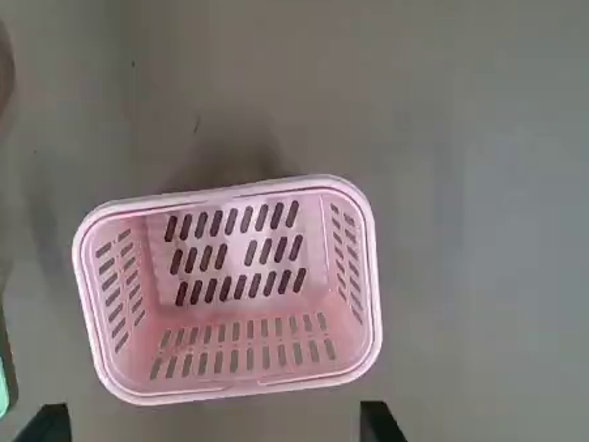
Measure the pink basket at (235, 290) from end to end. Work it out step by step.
Real span: about 27.4 cm
Edge pixels: (83, 310), (376, 273)
Span in pixels = sqrt((376 - 83)^2 + (310 - 273)^2) = 295 px
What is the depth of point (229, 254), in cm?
61.5
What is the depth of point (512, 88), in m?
0.561
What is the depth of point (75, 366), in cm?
65.2
